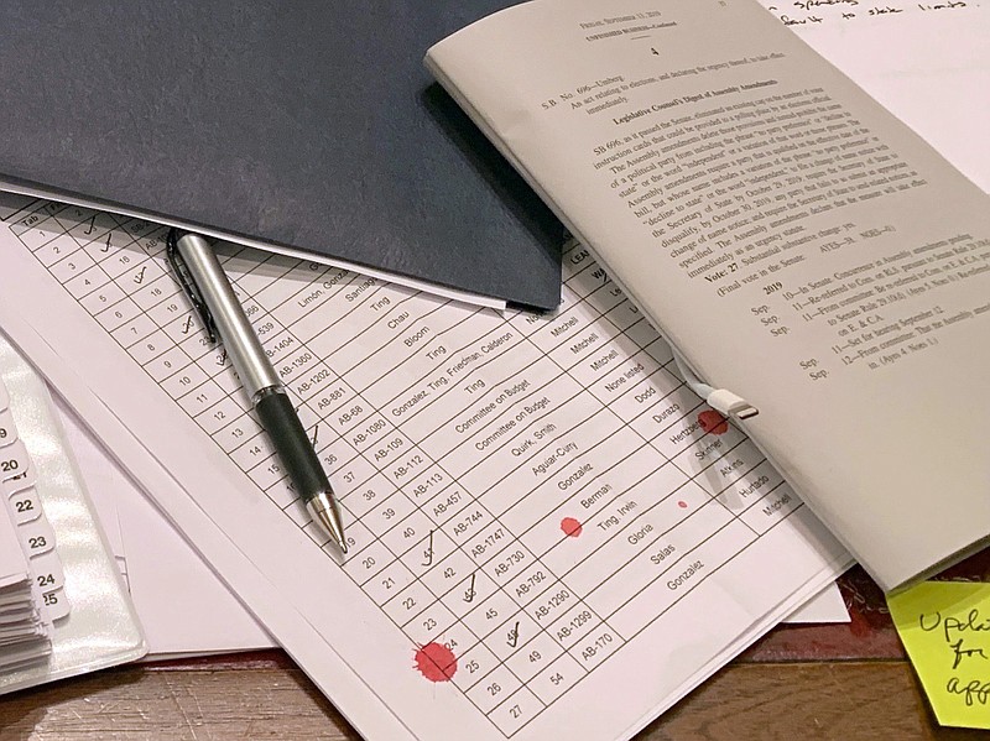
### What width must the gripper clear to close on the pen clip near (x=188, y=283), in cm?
The width across the pen clip near (x=188, y=283) works out to 0.5 centimeters.

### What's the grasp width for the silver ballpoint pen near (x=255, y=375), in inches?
The silver ballpoint pen near (x=255, y=375) is approximately 0.4 inches in width.

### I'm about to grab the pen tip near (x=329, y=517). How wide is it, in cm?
To grasp the pen tip near (x=329, y=517), the gripper must open about 0.7 centimeters.

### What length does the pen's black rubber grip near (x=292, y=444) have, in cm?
Lengthwise, the pen's black rubber grip near (x=292, y=444) comes in at around 3.5 centimeters.

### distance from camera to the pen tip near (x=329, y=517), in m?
The pen tip near (x=329, y=517) lies at roughly 0.443 meters from the camera.

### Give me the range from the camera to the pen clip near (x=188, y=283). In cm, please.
From where the picture was taken, the pen clip near (x=188, y=283) is about 49.2 centimeters away.

